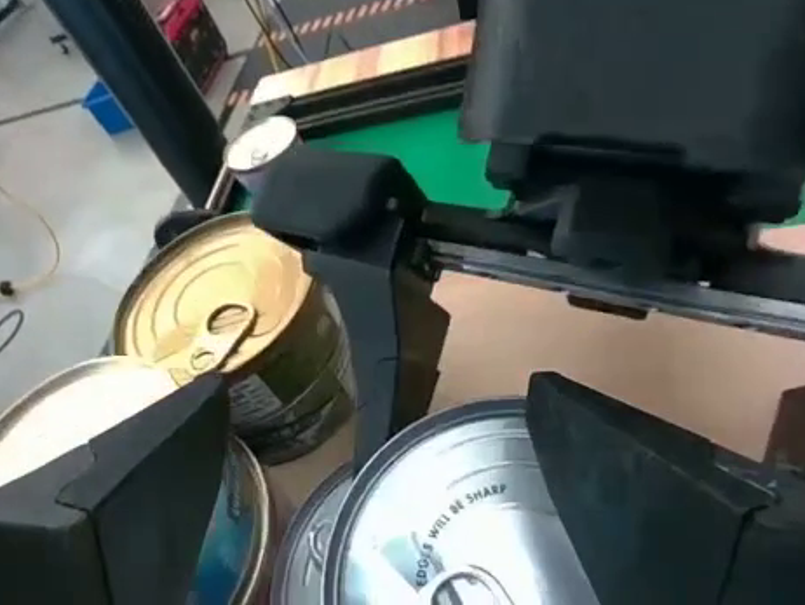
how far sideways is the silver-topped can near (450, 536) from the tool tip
right: 1.5 cm
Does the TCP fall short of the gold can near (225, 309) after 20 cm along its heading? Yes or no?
no
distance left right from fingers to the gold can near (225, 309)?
left: 4.6 cm
